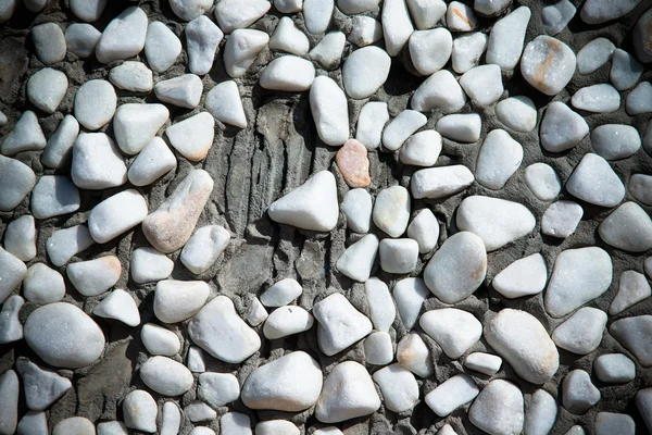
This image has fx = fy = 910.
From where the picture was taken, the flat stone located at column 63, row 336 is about 15.7 inches away.
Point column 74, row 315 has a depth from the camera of 15.8 inches.
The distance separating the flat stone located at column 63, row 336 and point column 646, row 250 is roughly 10.4 inches.
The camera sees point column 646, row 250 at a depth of 16.3 inches.
